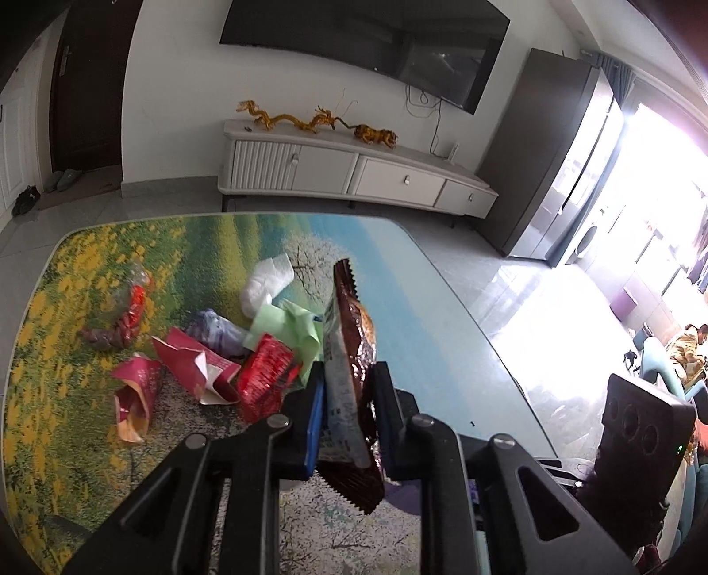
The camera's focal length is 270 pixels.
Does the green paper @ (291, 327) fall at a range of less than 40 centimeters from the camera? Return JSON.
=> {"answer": true}
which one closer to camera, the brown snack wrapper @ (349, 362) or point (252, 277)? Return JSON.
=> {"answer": "brown snack wrapper @ (349, 362)"}
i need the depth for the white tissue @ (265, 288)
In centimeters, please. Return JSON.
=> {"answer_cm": 24.5}
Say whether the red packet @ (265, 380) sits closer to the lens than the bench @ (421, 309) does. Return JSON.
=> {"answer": true}
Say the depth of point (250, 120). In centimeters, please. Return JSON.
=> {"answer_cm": 106.7}
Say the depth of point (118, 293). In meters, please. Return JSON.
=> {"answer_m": 0.206}
